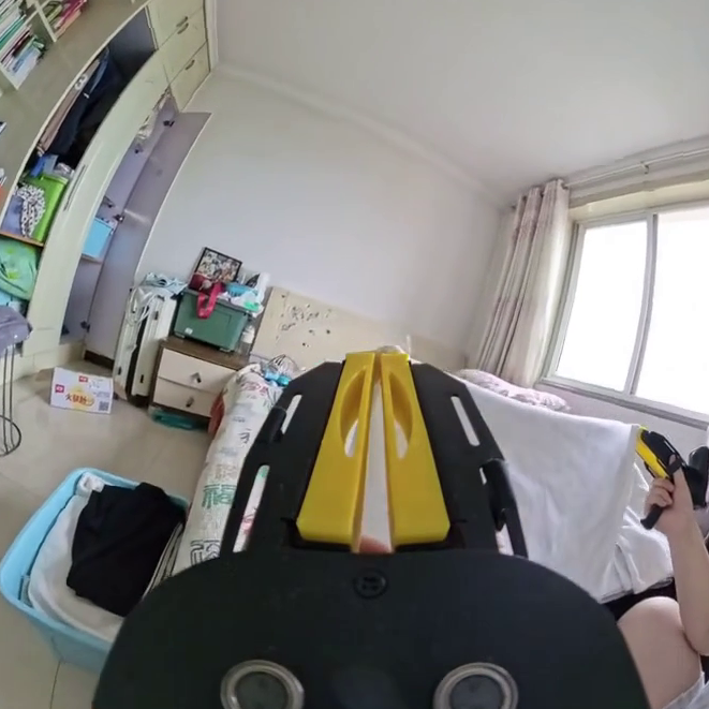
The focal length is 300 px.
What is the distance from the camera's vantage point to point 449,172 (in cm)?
266.1

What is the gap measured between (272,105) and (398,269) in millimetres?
1936

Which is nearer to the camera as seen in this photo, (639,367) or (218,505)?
(218,505)

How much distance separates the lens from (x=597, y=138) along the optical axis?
1.473m

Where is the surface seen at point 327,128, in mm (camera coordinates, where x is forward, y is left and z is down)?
(2258, 278, -2037)

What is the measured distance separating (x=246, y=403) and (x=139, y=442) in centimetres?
74.2

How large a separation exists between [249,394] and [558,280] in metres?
2.550

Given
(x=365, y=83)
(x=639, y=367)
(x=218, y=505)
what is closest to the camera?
(x=218, y=505)

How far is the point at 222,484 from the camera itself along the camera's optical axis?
691 millimetres

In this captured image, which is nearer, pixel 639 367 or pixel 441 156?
pixel 639 367

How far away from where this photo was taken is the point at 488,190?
9.173ft

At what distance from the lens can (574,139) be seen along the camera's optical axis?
1616 millimetres

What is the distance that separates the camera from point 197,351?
6.101 ft

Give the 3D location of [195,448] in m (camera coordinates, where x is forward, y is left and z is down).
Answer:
(1.606, 0.947, 0.558)

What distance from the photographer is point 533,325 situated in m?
2.180

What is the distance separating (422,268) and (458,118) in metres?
1.420

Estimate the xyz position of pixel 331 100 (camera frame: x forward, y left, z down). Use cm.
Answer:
(212.2, 24.7, -227.6)

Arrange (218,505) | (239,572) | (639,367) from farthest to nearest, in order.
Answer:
1. (639,367)
2. (218,505)
3. (239,572)

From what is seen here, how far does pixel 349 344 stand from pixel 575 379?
192.0 cm

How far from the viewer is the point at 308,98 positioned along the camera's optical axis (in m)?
2.106

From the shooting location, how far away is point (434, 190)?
2652mm

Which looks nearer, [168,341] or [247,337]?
[168,341]

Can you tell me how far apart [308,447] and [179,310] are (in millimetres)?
2233
